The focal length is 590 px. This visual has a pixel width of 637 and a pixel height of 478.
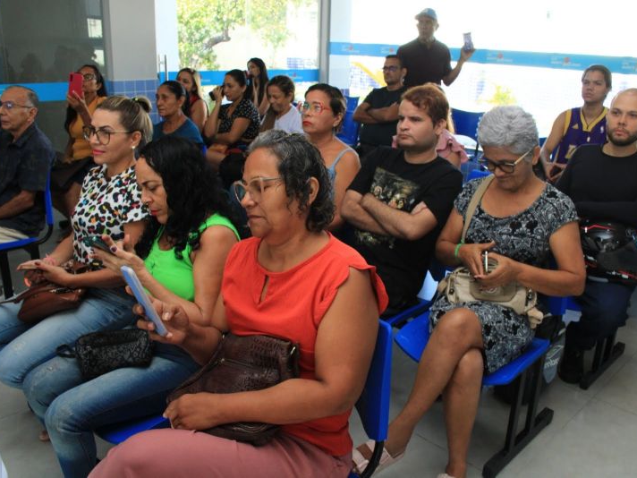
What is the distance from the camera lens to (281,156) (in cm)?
160

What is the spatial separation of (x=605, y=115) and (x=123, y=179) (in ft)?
10.6

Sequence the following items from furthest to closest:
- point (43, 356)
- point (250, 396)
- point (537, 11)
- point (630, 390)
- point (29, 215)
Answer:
point (537, 11)
point (29, 215)
point (630, 390)
point (43, 356)
point (250, 396)

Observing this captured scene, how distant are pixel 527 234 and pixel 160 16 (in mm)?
6469

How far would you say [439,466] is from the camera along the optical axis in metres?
2.34

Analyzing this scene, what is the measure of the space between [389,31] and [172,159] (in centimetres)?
732

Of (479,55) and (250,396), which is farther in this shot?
(479,55)

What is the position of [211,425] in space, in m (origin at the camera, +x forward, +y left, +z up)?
(1.46, 0.26, -0.46)

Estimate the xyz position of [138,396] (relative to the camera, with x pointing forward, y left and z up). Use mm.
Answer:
(1821, 549, -479)

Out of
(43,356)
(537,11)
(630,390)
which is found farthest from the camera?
(537,11)

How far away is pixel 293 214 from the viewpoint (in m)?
1.61

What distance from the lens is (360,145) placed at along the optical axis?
17.7ft

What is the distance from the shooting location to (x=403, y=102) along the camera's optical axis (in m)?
2.62

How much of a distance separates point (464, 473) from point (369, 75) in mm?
7862

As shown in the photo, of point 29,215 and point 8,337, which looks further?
point 29,215

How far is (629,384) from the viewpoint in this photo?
2.97m

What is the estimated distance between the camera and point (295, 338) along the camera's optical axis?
5.01 ft

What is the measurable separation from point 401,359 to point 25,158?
7.87 ft

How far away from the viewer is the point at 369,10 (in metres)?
9.02

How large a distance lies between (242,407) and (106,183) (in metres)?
1.43

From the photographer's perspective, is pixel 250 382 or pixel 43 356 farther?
pixel 43 356

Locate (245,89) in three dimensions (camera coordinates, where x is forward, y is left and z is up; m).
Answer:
(5.53, 0.68, 1.39)

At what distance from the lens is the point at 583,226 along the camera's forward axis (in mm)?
2734
